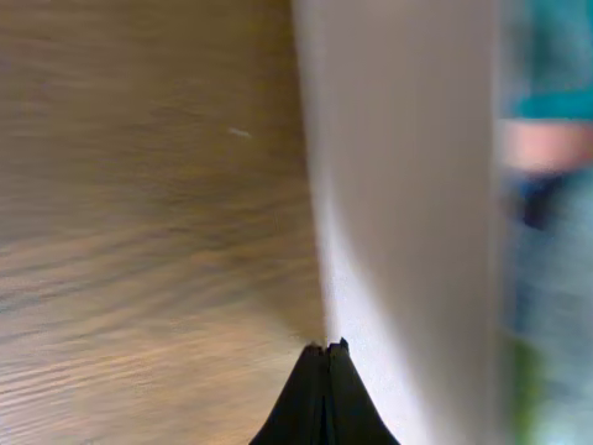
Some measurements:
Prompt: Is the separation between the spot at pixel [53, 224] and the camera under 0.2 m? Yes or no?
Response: yes

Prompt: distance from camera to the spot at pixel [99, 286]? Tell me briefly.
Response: I'd say 0.137 m.

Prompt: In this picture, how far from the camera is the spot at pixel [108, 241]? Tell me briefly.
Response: Roughly 0.135 m.

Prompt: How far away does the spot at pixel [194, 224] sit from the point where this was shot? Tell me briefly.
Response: It's 0.142 m away.

